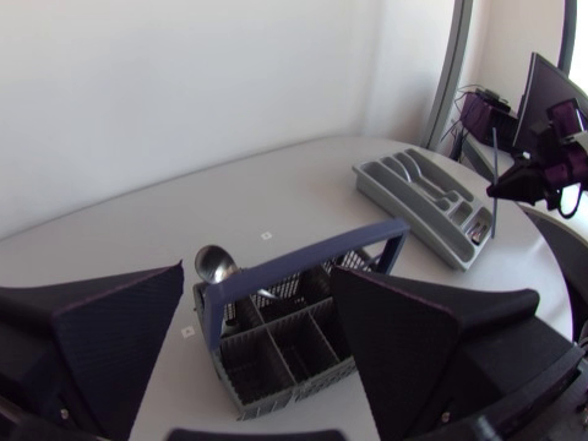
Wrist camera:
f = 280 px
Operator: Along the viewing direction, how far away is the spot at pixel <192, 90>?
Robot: Roughly 53.3 cm.
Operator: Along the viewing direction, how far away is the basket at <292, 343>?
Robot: Roughly 34.8 cm.
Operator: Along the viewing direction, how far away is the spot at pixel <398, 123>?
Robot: Roughly 115.5 cm.
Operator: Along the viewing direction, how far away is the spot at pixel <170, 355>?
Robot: Roughly 32.6 cm.
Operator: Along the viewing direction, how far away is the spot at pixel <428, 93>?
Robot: Roughly 117.8 cm.
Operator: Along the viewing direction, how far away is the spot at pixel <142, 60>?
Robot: Roughly 41.9 cm.
